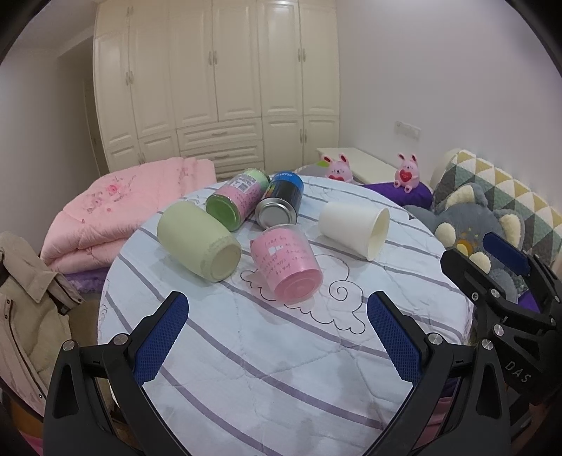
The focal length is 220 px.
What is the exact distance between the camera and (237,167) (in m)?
1.985

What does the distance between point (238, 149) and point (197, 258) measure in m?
1.865

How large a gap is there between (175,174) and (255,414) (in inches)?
48.67

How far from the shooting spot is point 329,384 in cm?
14.6

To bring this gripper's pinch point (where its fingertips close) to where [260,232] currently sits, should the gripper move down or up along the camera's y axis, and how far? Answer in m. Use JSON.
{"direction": "up", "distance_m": 0.033}

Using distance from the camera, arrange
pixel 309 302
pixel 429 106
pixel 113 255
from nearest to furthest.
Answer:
1. pixel 309 302
2. pixel 113 255
3. pixel 429 106

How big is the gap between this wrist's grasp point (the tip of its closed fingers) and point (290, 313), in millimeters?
99

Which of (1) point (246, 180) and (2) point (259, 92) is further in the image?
(2) point (259, 92)

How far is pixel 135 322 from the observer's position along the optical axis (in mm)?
193

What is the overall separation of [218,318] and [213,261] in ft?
0.205

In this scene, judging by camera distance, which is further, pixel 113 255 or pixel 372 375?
pixel 113 255

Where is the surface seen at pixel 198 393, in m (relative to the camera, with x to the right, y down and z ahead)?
(-0.066, 0.140, 0.137)

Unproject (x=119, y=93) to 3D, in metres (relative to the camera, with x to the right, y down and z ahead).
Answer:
(-1.418, -1.242, 1.261)

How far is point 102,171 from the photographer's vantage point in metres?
2.564

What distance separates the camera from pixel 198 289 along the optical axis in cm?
24.2

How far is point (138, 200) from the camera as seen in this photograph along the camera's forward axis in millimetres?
831

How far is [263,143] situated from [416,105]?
1.372 metres

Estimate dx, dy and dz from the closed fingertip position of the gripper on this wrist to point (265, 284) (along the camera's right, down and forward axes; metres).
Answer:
(-0.013, 0.028, 0.119)

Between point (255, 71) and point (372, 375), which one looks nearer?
point (372, 375)

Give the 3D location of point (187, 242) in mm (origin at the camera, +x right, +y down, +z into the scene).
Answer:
(-102, 14, 234)

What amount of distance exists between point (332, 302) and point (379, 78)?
1.692m

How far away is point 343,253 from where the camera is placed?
28.7 cm

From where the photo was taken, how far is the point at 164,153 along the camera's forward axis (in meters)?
1.729

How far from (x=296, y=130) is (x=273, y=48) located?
0.856 metres

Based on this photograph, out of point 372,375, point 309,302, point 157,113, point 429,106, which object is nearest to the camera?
point 372,375

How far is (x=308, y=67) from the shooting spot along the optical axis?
157.1 cm

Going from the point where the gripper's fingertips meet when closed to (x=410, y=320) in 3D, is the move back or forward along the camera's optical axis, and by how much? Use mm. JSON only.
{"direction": "back", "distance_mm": 55}
